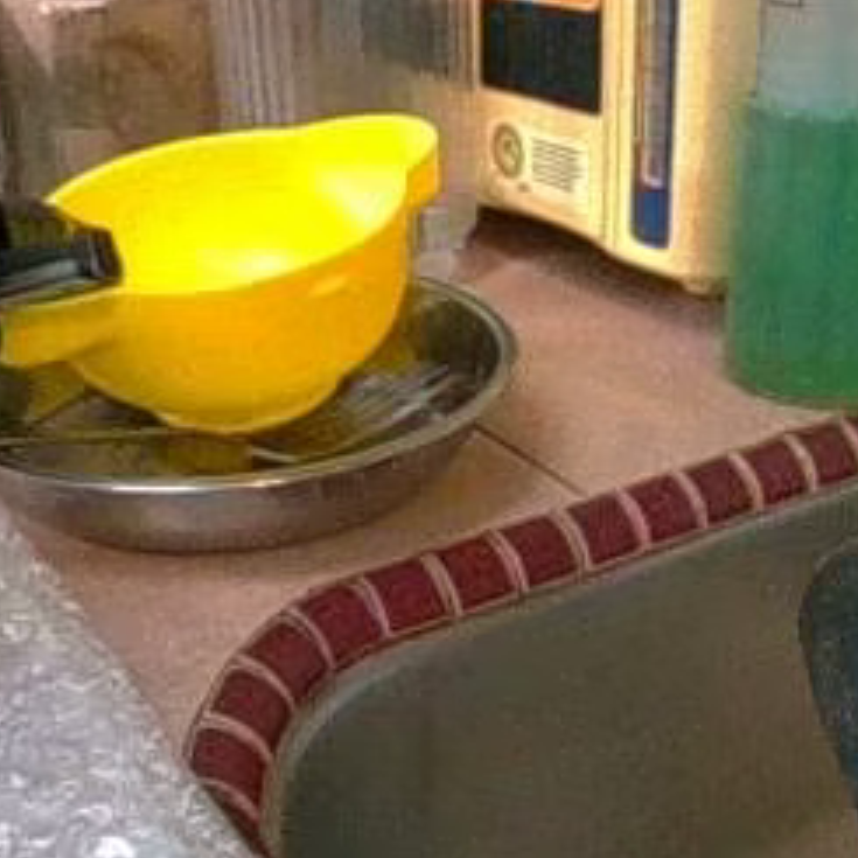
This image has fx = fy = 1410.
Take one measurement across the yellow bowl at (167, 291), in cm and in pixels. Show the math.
Actual span ~ 10.3 cm
Edges: (6, 313), (408, 259)
Span in pixels = sqrt((408 - 6)**2 + (313 - 259)**2) = 406 px
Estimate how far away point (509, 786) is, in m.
0.36
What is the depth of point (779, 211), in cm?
37.8
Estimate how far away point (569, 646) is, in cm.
35.2
